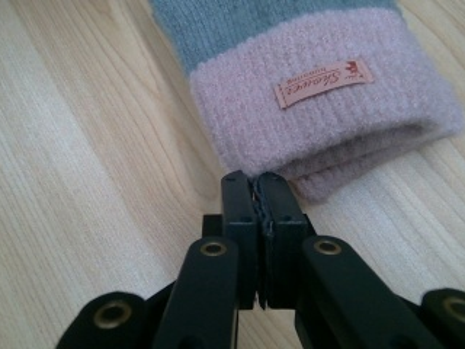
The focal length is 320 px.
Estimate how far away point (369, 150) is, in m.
0.116
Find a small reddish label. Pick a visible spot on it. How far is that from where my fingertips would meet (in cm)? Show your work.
Where the fingertips would meet: at (247, 198), depth ≈ 11.2 cm
Small reddish label: at (346, 73), depth ≈ 10.6 cm
Forward = object depth - fingertip depth = 10.6 - 11.2 = -0.6 cm
Right of the fingertips ≈ 3.3 cm
Down from the fingertips ≈ -4.3 cm
Total distance = sqrt(forward^2 + right^2 + down^2) = sqrt((-0.6)^2 + 3.3^2 + (-4.3)^2) = 5.5 cm
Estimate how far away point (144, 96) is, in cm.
14.6
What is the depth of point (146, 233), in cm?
13.3
